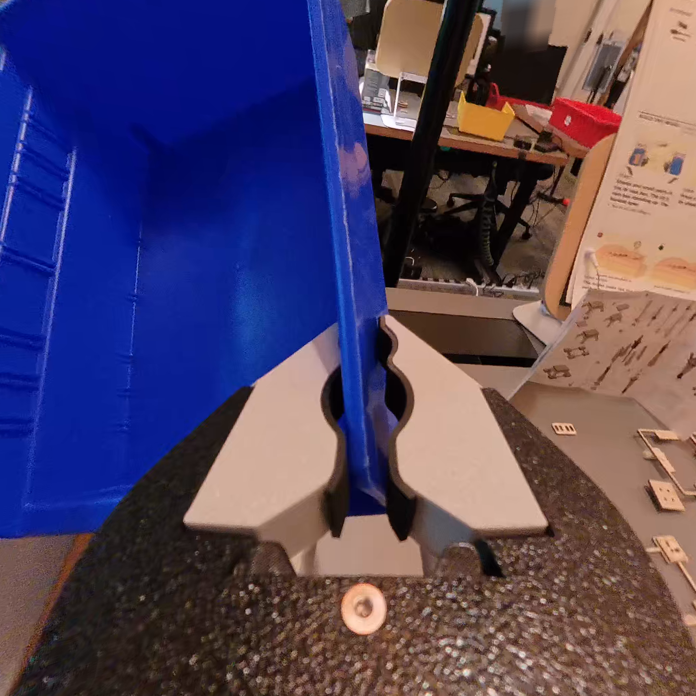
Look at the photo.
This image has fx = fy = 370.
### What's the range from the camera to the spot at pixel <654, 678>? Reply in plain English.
Seen from the camera, the spot at pixel <654, 678> lies at a depth of 43 mm.

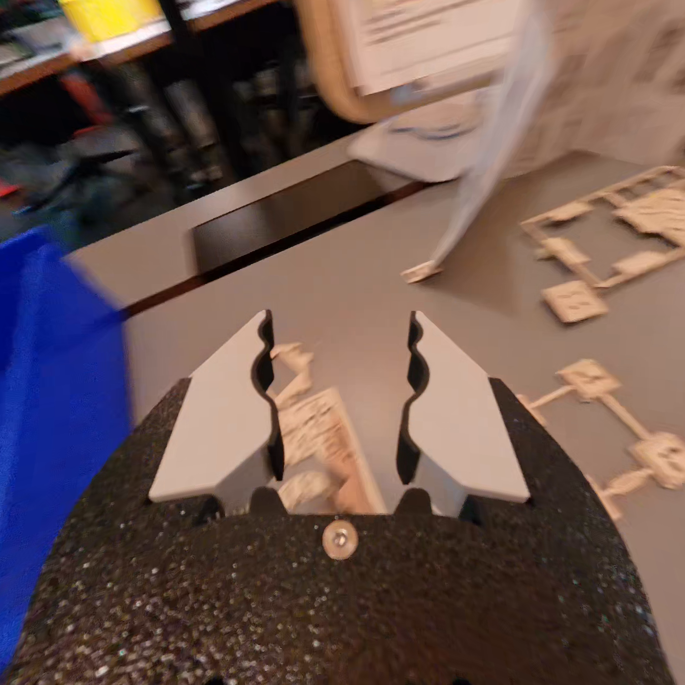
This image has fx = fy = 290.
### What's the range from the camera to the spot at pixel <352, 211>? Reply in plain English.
Seen from the camera, the spot at pixel <352, 211> lies at a depth of 351 mm.

